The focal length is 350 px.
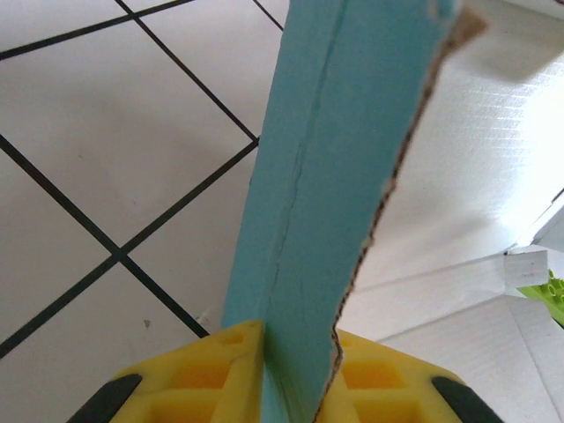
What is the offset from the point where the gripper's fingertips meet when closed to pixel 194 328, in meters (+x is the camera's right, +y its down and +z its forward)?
(-0.038, 0.014, 0.053)

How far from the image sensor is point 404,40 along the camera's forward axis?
0.147 feet

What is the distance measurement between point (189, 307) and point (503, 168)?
0.177m

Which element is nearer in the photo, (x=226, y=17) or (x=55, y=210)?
(x=55, y=210)

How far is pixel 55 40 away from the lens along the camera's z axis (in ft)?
0.551

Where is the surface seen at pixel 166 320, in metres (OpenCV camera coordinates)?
(-0.047, 0.044, 0.142)

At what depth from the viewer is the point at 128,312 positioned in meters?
0.137

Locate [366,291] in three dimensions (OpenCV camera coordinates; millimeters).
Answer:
(49, 44, 198)

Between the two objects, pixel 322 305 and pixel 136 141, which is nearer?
pixel 322 305

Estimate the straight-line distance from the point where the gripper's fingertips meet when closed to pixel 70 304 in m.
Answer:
0.087

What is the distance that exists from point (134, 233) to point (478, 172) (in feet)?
0.561

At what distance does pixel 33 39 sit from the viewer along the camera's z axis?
0.162 meters

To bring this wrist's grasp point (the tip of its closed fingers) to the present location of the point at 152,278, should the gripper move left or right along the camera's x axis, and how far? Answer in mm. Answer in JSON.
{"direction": "left", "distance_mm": 55}

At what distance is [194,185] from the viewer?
173 millimetres

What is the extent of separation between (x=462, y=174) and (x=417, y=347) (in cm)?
10.0

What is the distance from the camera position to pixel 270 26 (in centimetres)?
25.5

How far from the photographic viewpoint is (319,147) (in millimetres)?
63

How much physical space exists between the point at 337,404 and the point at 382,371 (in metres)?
0.019

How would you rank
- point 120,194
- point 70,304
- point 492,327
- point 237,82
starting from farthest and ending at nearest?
1. point 492,327
2. point 237,82
3. point 120,194
4. point 70,304

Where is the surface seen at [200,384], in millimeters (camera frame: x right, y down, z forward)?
(-17, 36, 73)

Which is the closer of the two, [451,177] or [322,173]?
[322,173]

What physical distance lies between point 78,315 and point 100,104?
0.322 ft

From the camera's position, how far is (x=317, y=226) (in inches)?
2.50

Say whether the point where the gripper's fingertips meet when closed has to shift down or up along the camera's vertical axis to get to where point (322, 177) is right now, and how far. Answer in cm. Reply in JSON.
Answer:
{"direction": "up", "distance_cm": 4.1}

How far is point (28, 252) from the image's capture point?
0.128 meters

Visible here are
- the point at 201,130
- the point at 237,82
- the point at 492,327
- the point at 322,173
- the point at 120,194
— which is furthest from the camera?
the point at 492,327

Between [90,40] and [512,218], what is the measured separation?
0.904 ft
